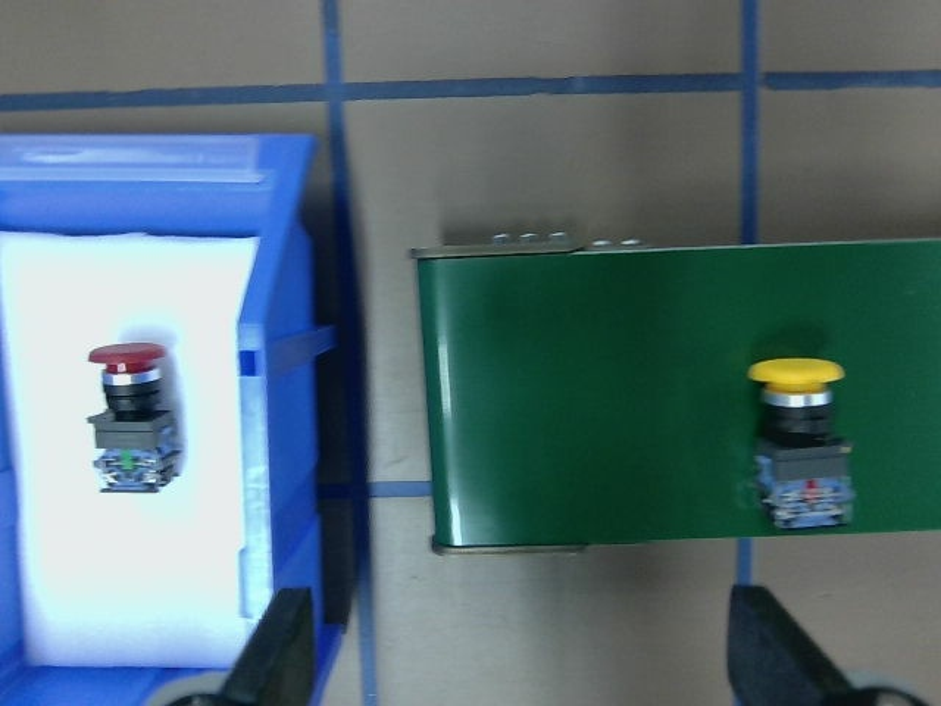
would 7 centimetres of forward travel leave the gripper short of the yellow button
yes
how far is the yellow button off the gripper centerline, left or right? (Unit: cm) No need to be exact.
right: 14 centimetres
